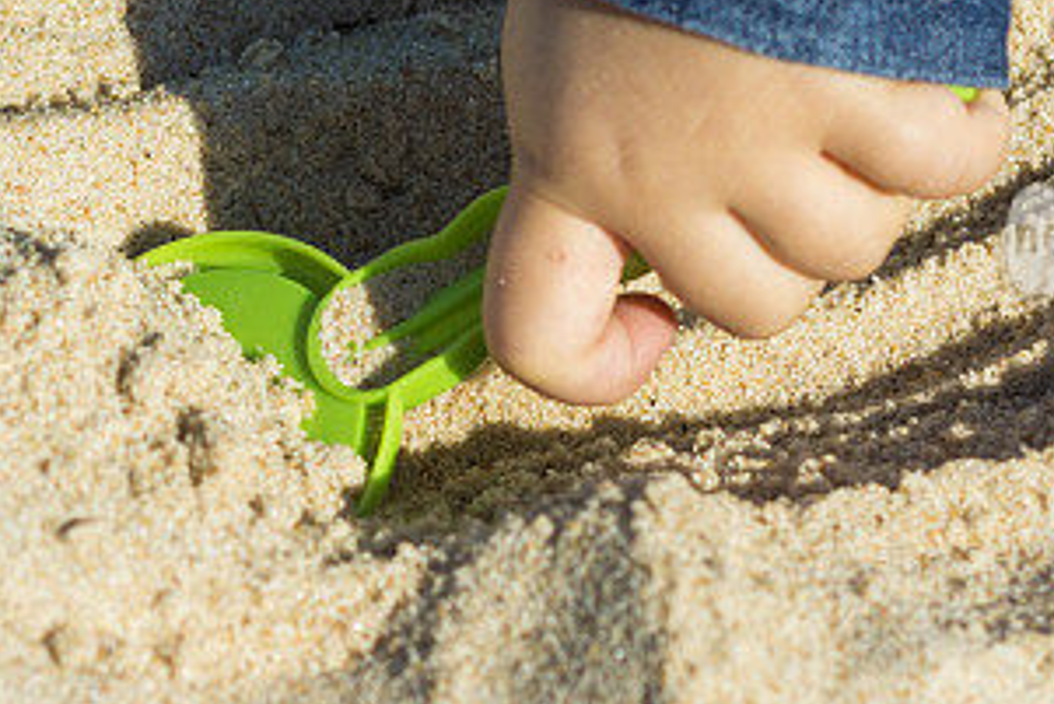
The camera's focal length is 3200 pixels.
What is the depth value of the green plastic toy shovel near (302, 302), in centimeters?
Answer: The camera sees the green plastic toy shovel near (302, 302) at a depth of 43.4cm.
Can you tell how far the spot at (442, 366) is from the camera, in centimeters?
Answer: From where the picture was taken, the spot at (442, 366) is about 42.7cm away.
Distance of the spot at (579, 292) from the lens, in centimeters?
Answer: In camera coordinates, the spot at (579, 292) has a depth of 41.3cm.
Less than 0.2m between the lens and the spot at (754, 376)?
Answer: No
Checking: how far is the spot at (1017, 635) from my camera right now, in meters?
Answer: Seen from the camera, the spot at (1017, 635) lies at a depth of 0.378m.
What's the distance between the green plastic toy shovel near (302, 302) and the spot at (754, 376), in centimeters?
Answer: The 3D distance between the green plastic toy shovel near (302, 302) and the spot at (754, 376) comes to 6.3cm.
